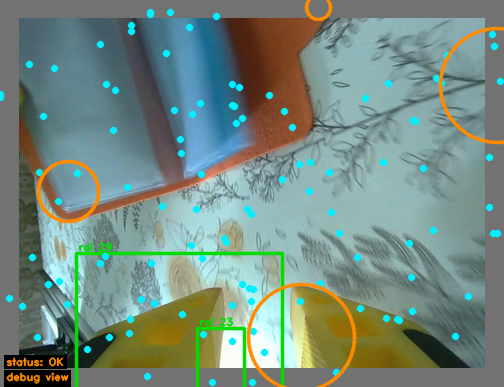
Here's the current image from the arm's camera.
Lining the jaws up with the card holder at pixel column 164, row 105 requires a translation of 1.7 inches to the left and 2.1 inches up.
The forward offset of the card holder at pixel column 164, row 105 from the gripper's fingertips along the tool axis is 2.8 inches.
